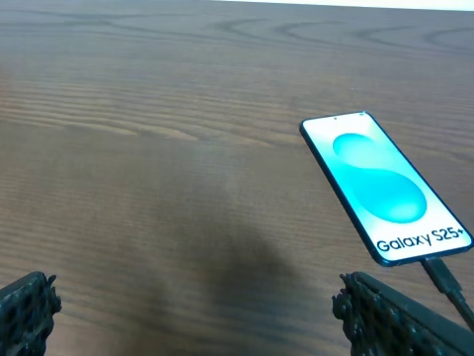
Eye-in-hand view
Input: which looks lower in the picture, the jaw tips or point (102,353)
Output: Point (102,353) is lower in the picture.
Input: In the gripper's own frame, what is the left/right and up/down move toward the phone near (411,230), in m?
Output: It's 0.163 m right and 0.066 m down.
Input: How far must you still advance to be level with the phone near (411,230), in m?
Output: Approx. 0.125 m.
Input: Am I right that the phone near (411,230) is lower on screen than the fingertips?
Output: No.
